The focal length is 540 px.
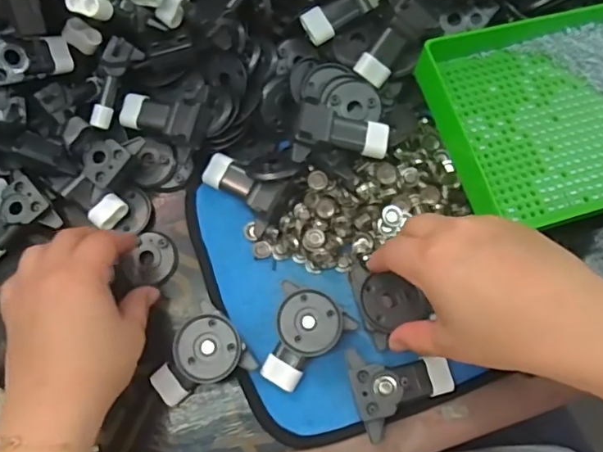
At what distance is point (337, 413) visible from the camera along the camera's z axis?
1.195ft

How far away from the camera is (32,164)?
0.392 m

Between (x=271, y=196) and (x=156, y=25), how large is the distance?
14.8 cm

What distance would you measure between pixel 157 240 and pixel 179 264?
2.4 cm

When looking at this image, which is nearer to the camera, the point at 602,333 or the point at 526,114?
the point at 602,333

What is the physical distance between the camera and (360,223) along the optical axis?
39.6 cm

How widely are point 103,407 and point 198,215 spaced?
15.8cm

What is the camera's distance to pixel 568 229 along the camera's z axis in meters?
0.403

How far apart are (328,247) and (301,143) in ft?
0.252

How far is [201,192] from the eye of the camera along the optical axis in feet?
1.345

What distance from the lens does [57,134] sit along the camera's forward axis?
1.300 ft

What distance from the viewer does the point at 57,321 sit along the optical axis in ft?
0.968

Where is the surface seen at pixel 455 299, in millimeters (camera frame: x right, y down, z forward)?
(78, 37, 282)

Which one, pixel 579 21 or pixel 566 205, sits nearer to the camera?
pixel 566 205

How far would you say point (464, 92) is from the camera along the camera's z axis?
0.401m

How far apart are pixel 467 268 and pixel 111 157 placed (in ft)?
0.836

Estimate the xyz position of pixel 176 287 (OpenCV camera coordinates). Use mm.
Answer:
(-92, 45, 398)

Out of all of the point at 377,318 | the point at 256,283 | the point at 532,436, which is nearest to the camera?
the point at 377,318

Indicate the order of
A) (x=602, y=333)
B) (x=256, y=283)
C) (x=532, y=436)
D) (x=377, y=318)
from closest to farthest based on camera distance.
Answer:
(x=602, y=333)
(x=377, y=318)
(x=256, y=283)
(x=532, y=436)

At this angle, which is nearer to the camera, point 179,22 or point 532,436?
point 179,22

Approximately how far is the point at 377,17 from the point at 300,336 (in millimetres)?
237

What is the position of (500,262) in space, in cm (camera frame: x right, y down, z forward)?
(9.9, 1.8, 27.4)

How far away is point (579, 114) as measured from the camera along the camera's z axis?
0.406 metres
